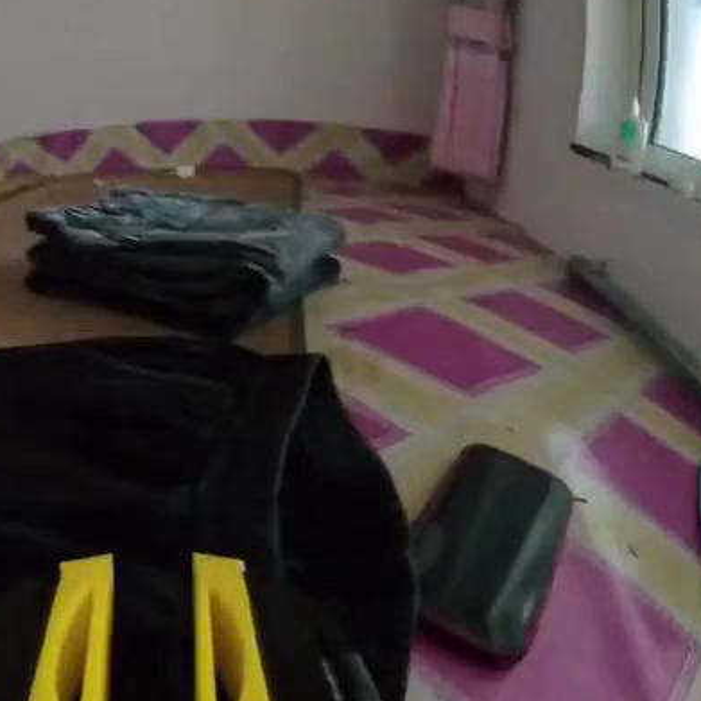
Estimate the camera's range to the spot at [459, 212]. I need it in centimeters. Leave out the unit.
184.8
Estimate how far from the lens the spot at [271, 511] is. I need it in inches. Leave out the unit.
13.0
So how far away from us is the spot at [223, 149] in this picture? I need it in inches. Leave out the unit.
86.2
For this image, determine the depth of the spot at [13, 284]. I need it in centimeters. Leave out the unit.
72.7
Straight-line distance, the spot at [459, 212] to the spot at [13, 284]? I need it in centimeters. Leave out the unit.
148.5
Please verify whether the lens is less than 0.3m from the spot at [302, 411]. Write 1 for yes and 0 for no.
0
